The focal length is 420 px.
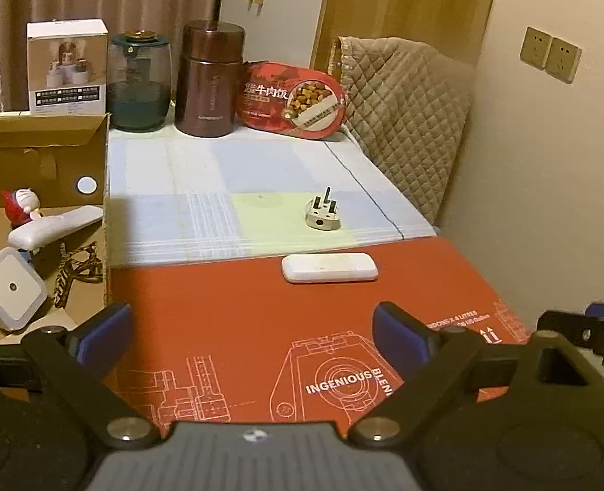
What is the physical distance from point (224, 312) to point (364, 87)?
25.43 inches

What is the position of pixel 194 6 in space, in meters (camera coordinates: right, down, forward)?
(-0.397, -0.908, 1.397)

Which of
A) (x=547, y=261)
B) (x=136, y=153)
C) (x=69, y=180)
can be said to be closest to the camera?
(x=69, y=180)

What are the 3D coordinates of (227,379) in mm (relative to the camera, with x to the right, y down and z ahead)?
(-64, 121, 364)

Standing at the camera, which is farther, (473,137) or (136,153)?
(473,137)

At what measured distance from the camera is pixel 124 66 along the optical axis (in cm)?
60.8

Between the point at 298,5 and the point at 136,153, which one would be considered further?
the point at 298,5

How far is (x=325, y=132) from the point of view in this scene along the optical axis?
0.785 metres

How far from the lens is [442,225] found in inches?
49.59

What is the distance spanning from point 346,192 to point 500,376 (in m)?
0.595

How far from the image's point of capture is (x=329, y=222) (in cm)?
57.1

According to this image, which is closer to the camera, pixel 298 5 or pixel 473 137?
pixel 298 5

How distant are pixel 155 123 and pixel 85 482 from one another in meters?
0.735

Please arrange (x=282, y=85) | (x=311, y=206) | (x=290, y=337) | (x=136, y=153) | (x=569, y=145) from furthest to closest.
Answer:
(x=569, y=145)
(x=282, y=85)
(x=136, y=153)
(x=311, y=206)
(x=290, y=337)

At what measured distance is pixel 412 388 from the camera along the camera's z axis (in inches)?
3.03

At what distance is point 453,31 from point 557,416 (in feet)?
3.632

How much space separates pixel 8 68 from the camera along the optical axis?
1151 millimetres

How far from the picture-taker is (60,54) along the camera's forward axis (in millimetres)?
526

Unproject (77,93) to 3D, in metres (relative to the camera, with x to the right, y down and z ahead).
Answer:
(-0.361, -0.243, 0.584)

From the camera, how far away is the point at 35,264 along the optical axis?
1.299 feet

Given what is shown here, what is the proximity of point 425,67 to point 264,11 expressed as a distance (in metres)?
0.473

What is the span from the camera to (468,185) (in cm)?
114.8

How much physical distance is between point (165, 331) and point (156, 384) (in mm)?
63
